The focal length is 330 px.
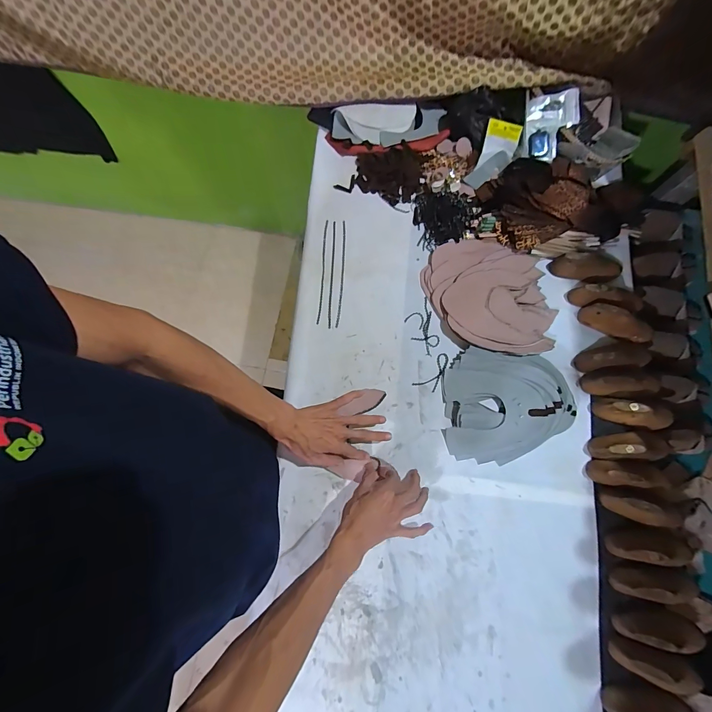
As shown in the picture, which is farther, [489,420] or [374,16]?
[374,16]

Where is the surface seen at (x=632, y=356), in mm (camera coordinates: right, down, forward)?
(525, 1, 626)

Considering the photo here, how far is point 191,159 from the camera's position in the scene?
134.5 centimetres

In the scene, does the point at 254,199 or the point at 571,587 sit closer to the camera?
the point at 571,587

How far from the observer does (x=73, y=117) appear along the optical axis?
1179 mm

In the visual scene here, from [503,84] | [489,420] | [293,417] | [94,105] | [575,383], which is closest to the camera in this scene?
[293,417]

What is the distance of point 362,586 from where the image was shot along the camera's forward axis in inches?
22.11

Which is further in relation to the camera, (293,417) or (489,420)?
(489,420)

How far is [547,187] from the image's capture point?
662 millimetres

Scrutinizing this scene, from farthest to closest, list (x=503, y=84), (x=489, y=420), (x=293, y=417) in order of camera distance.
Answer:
1. (x=503, y=84)
2. (x=489, y=420)
3. (x=293, y=417)

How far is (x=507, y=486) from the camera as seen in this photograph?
23.46 inches

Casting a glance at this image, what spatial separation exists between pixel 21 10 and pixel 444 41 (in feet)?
2.872

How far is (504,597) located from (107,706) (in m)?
0.579

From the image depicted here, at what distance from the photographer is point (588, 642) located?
54.0 centimetres

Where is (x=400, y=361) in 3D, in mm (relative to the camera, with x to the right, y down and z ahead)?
(87, 11, 651)

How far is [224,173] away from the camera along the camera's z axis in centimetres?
141.2

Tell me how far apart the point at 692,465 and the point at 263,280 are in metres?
1.617

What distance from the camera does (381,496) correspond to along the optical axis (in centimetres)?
51.6

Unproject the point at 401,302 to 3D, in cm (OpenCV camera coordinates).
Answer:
(9.2, -10.9, 67.5)

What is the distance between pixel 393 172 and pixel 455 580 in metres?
0.801

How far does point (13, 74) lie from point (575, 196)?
169.3 cm

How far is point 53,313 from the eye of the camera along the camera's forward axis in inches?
9.84

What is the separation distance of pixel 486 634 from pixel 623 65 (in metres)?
1.159
